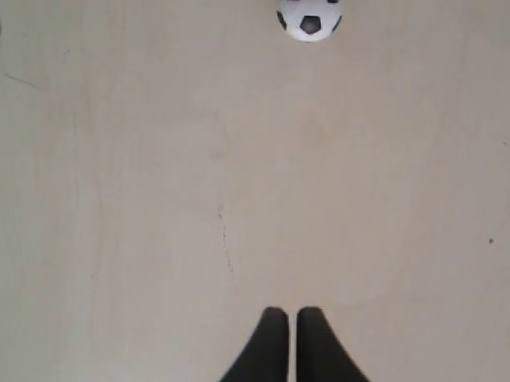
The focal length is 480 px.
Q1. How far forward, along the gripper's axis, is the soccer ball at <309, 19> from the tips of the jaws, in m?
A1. It's 0.149 metres.

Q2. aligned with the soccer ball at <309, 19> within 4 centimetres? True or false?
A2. False.

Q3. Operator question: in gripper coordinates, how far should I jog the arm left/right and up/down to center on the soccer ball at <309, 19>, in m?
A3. Shift 0.006 metres to the right and 0.078 metres up.

